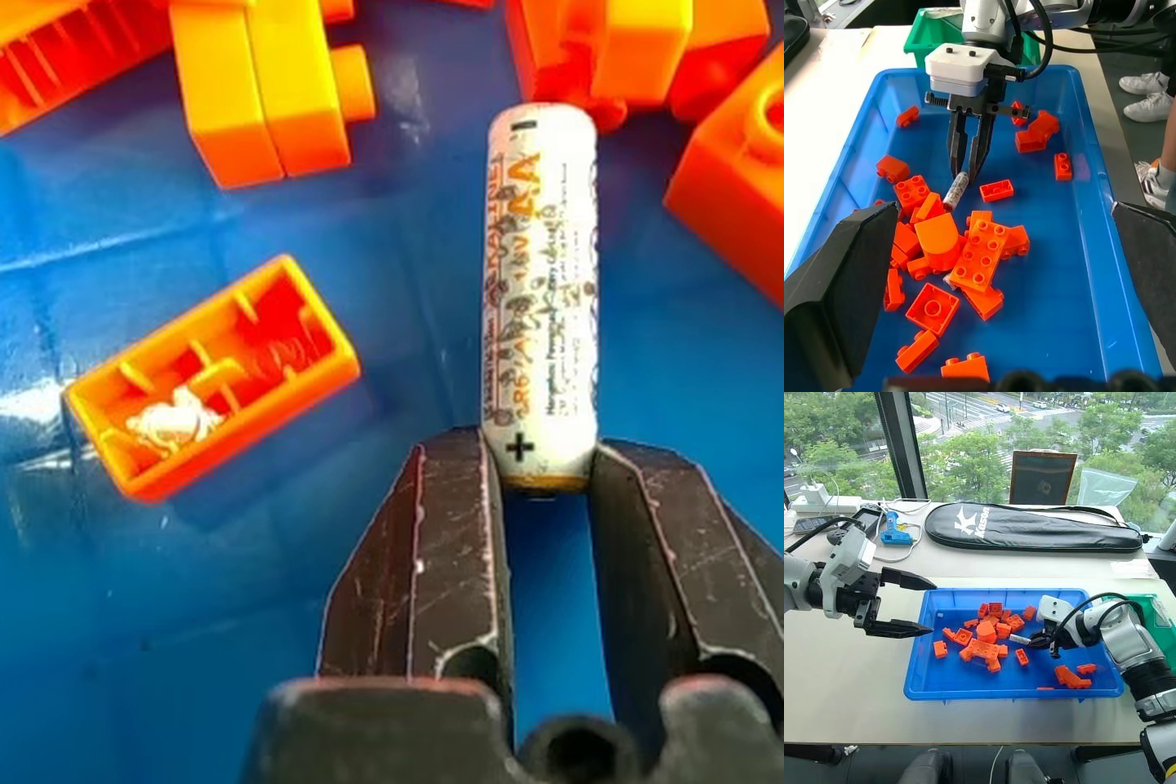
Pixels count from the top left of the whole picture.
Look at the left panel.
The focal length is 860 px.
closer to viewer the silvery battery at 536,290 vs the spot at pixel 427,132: silvery battery at 536,290
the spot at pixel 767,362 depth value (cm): 11
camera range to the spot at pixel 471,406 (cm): 12
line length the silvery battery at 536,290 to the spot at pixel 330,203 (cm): 4
